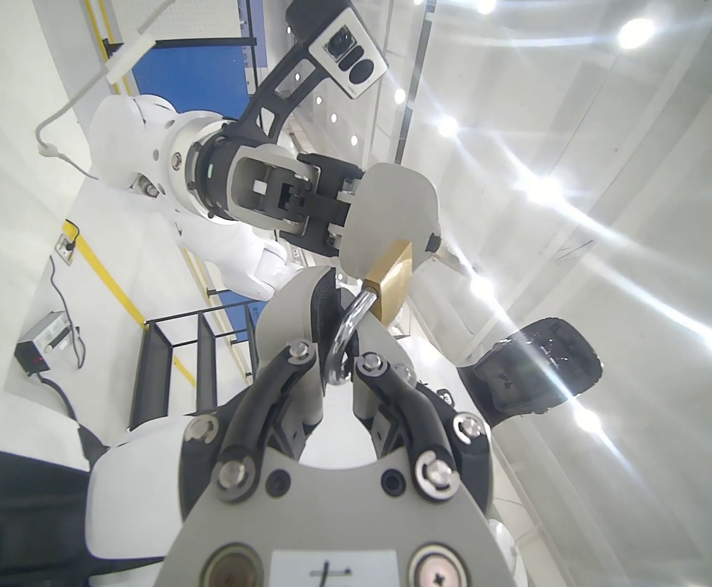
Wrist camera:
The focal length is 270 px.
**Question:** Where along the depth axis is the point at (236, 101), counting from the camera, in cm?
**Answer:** That's 251.8 centimetres.

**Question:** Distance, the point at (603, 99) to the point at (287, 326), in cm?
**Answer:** Best guess: 314.2 centimetres.

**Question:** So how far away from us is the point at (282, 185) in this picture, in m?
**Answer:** Approximately 0.146 metres.

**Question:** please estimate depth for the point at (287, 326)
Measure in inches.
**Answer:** It's roughly 4.1 inches from the lens.

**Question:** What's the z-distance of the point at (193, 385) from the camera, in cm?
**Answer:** 286.3 centimetres.

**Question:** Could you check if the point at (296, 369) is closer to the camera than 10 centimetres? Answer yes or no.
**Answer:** yes

